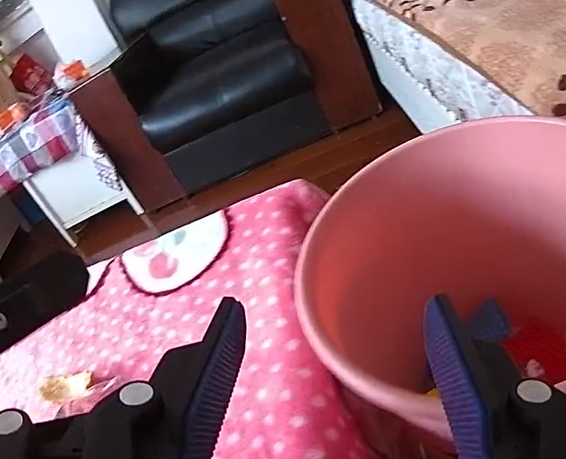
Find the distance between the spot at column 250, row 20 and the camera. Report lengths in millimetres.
The spot at column 250, row 20 has a depth from the camera of 1571 mm.
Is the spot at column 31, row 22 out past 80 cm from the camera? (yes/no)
yes
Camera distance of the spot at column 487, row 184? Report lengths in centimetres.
Measured from the camera, the spot at column 487, row 184 is 31.8 cm away.
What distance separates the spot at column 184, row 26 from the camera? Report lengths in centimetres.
The spot at column 184, row 26 sits 162.3 cm from the camera.
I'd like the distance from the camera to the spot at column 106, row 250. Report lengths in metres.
Seen from the camera, the spot at column 106, row 250 lies at a depth of 1.604 m.
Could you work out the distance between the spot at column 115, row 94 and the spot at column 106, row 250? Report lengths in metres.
Going straight from the spot at column 115, row 94 to the spot at column 106, row 250 covers 0.583 m.
